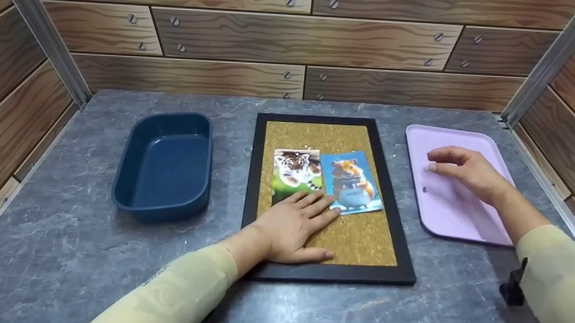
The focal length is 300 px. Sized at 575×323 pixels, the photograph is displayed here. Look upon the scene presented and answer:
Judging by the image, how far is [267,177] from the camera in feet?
2.036

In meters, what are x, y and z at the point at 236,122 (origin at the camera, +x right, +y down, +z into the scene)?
(-0.129, -0.098, 0.744)

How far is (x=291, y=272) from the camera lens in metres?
0.507

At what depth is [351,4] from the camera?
0.619m

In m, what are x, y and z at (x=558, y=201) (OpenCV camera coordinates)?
(0.614, 0.091, 0.659)

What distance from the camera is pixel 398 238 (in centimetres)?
54.3

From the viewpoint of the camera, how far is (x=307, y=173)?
634mm

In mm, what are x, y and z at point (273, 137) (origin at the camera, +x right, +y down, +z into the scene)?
(-32, -58, 697)

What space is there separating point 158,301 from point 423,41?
72.5cm

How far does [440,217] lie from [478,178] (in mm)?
110

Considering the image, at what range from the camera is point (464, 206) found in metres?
0.607

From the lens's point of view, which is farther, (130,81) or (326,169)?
(130,81)

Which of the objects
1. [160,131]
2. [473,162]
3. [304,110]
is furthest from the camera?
[304,110]

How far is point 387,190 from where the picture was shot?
0.610 meters

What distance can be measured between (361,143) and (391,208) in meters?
0.178

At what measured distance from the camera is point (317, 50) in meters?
0.703

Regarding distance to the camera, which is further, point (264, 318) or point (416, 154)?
point (416, 154)

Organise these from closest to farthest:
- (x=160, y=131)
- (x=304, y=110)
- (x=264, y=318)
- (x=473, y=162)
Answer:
(x=264, y=318)
(x=473, y=162)
(x=160, y=131)
(x=304, y=110)

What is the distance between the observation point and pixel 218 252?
42.0 centimetres

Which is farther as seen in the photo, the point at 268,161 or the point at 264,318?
the point at 268,161

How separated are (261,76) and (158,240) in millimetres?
454

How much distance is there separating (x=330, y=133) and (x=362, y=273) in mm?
328

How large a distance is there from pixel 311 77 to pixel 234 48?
8.12 inches
